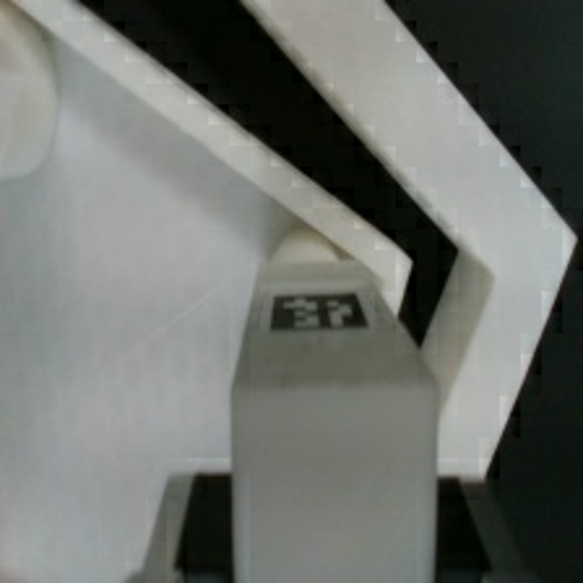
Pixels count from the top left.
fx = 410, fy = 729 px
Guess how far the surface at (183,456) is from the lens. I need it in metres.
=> The depth is 0.166 m.
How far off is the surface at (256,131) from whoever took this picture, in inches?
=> About 6.0 in.
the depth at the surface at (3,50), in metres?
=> It's about 0.138 m away.
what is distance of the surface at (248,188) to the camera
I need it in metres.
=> Roughly 0.155 m.
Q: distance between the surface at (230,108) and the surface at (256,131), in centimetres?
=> ~1.1 cm
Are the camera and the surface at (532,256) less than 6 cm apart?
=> no
